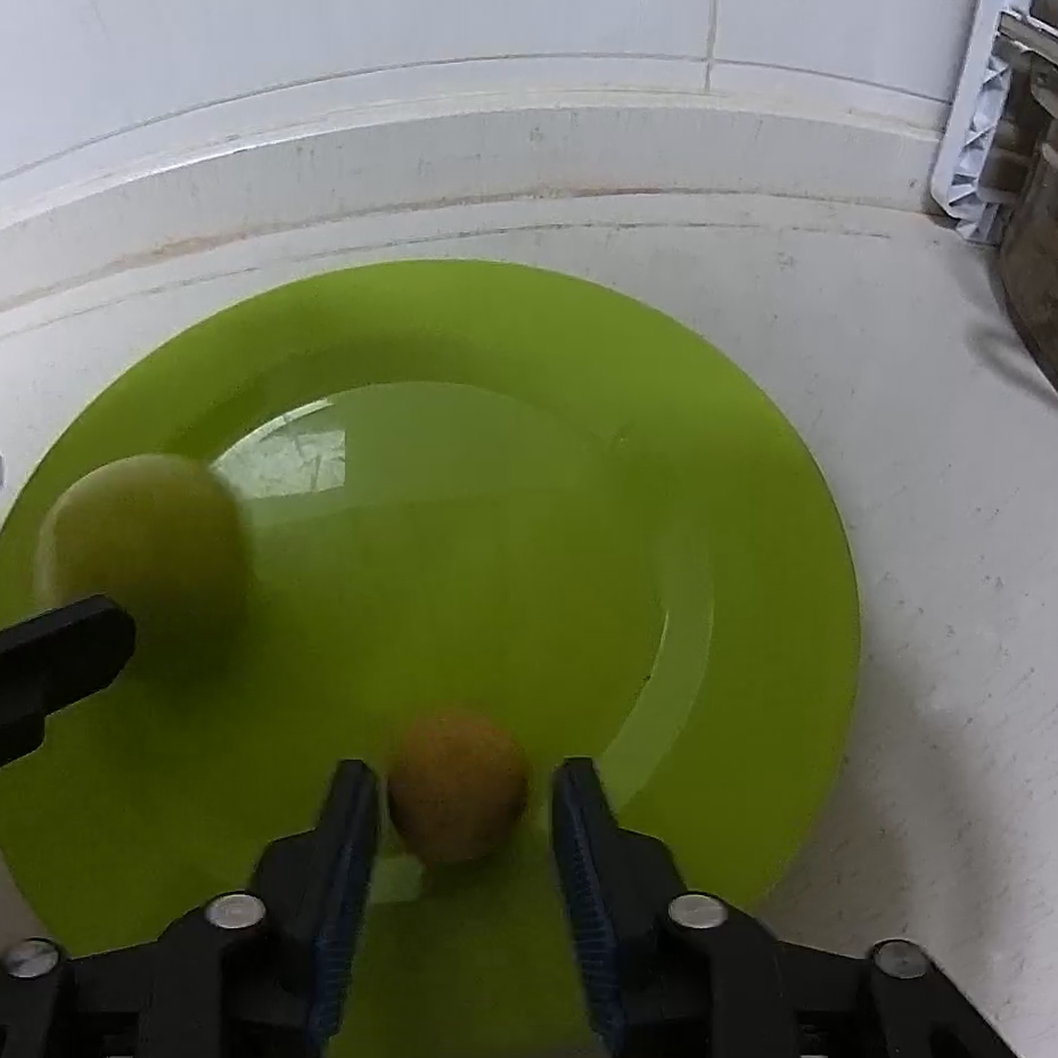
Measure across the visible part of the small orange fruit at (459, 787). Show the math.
Real size ≈ 2.7 cm
Edge pixels: (435, 716), (483, 858)
Size in pixels = sqrt((483 - 435)^2 + (858 - 716)^2) = 150 px
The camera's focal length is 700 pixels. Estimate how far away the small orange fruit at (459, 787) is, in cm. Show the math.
Depth = focal length * real size / size in pixels = 700 * 2.7 / 150 = 12.6 cm
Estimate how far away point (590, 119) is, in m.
0.24
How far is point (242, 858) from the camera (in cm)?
13.2
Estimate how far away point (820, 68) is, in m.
0.22
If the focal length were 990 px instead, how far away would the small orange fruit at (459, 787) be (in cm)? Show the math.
Depth = focal length * real size / size in pixels = 990 * 2.7 / 150 = 17.8 cm
